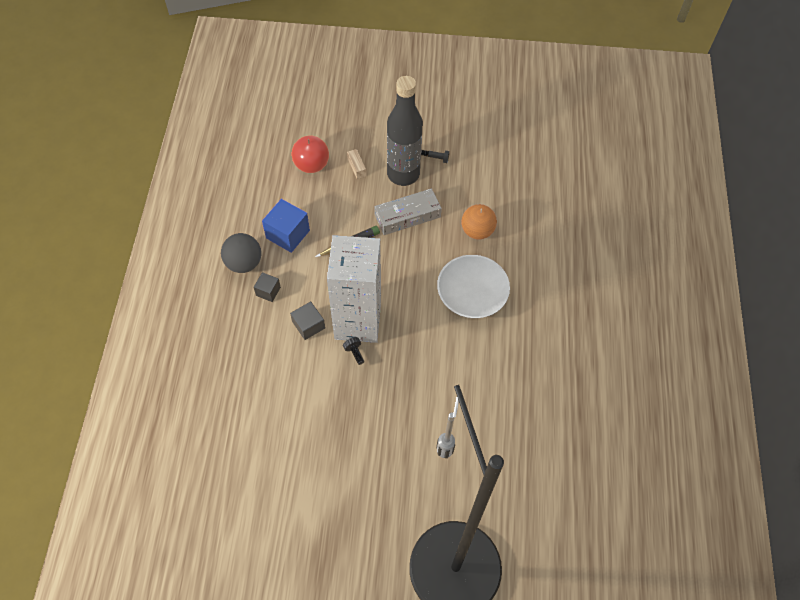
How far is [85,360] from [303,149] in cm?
105.1

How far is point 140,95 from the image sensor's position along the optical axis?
8.513ft

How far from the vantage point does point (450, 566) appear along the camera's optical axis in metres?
1.167

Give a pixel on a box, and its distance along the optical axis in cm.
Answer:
[407, 211], 143.3 cm

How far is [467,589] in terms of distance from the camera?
1153 mm

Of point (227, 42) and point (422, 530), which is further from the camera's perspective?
point (227, 42)

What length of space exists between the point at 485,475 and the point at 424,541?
0.456 meters

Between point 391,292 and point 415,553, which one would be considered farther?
point 391,292

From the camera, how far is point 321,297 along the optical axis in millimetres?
1384

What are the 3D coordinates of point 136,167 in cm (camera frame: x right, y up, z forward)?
(-78.1, 39.3, 246.3)

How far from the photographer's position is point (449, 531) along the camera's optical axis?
1.191m

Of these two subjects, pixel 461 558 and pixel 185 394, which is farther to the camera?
pixel 185 394

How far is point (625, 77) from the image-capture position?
5.336 ft

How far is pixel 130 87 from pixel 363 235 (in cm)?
152.6

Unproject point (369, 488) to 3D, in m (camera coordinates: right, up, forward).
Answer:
(-0.045, -0.280, 1.233)

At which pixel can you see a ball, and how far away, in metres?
[241, 253], 1.351 metres

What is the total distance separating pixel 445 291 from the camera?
4.527 ft

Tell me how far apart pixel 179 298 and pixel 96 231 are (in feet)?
3.641

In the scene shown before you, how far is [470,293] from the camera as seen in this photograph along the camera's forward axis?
4.552 feet
